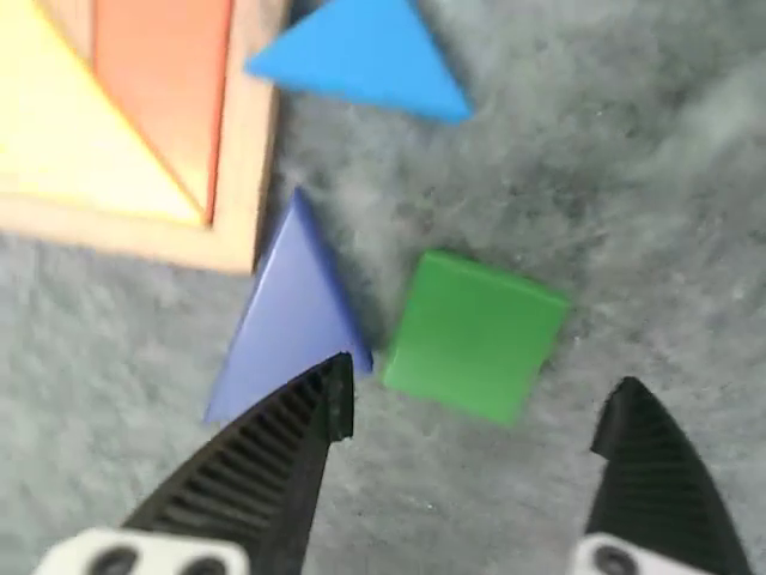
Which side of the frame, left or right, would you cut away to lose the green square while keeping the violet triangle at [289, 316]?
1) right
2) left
1
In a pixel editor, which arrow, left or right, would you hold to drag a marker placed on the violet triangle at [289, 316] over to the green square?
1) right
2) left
1
